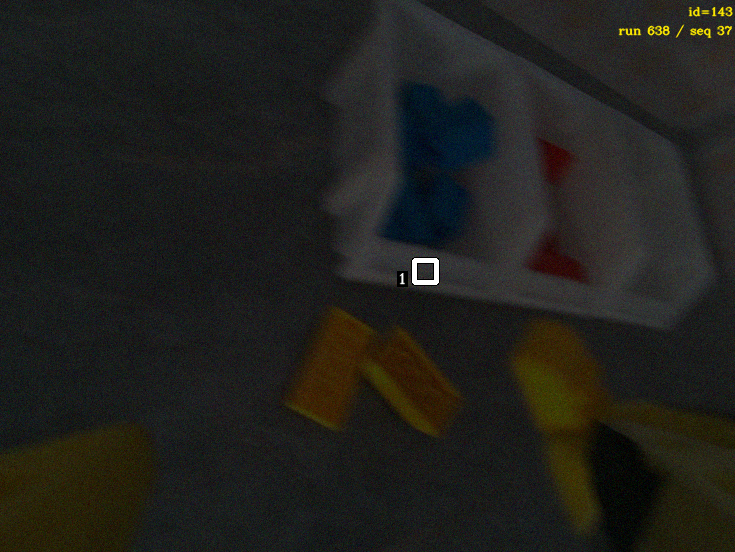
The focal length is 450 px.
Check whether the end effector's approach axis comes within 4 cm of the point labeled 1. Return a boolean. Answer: False
